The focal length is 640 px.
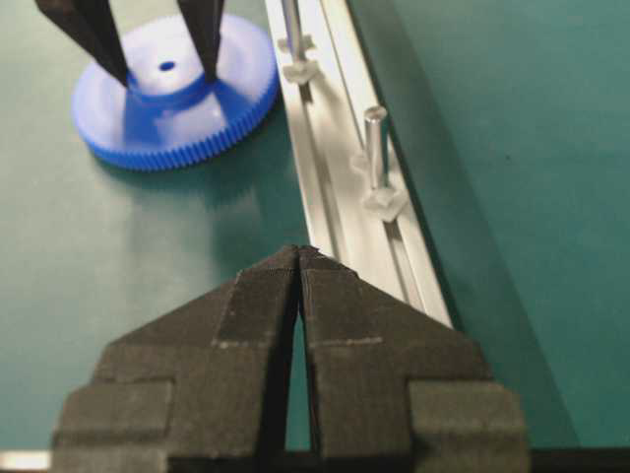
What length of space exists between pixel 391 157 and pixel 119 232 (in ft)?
0.569

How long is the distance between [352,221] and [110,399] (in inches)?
11.30

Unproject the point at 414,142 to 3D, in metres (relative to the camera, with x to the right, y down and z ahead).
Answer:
(0.067, -0.067, 0.414)

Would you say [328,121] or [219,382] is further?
[328,121]

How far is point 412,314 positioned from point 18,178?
409 millimetres

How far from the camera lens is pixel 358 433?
0.252 ft

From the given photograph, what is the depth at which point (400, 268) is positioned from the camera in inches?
13.36

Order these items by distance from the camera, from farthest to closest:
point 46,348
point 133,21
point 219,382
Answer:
point 133,21 → point 46,348 → point 219,382

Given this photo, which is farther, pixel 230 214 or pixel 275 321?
pixel 230 214

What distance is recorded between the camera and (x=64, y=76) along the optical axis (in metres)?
0.508

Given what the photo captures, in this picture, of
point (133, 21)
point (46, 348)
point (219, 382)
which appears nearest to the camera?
point (219, 382)

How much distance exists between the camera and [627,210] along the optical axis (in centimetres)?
36.2

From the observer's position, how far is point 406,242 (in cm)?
34.6

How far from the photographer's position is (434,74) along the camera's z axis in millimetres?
455

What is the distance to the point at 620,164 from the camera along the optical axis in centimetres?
38.3

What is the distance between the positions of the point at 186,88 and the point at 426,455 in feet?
1.230

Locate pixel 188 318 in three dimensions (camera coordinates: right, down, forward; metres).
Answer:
(-0.020, 0.012, 0.104)

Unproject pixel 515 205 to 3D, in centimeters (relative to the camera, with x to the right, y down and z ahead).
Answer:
(11.9, -2.4, 37.3)

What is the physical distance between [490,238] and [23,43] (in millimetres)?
428

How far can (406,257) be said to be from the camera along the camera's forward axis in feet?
1.124

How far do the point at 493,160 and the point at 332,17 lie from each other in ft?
0.596

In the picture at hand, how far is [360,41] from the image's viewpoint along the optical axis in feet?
1.548
